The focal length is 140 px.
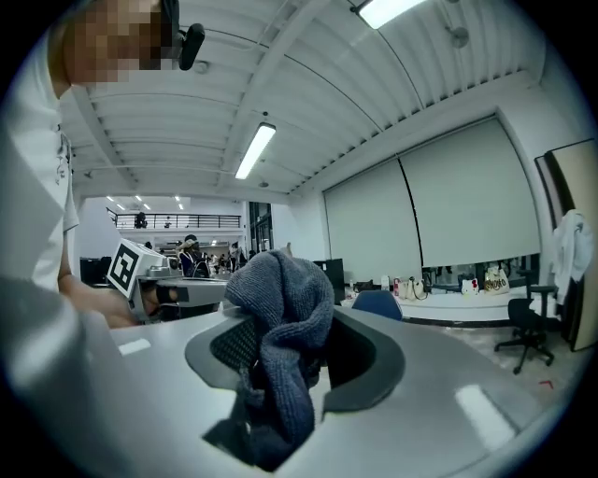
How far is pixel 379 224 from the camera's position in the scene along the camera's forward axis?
2.245m

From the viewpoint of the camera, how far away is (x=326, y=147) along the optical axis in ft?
7.145

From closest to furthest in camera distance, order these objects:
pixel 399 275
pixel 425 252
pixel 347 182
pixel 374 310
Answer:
pixel 374 310 < pixel 425 252 < pixel 399 275 < pixel 347 182

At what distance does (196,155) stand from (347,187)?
2869mm

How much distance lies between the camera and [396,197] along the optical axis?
197.4 centimetres

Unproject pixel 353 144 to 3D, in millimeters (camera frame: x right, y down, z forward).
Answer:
(1007, -1610, 2099)

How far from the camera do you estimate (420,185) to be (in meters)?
1.627

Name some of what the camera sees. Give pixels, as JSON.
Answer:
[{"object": "cloth", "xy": [280, 318]}]

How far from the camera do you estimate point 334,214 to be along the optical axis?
3055 mm

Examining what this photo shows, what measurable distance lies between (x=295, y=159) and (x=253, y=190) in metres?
1.487

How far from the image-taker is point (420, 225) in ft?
5.556

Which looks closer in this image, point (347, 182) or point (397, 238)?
point (397, 238)

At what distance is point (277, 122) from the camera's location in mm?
1582

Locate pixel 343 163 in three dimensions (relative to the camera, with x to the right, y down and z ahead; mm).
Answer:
(913, -1399, 2454)

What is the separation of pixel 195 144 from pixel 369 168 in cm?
293.8

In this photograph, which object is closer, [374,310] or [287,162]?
[374,310]

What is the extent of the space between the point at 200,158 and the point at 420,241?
374.3 cm

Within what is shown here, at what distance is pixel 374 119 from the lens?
152.5 cm
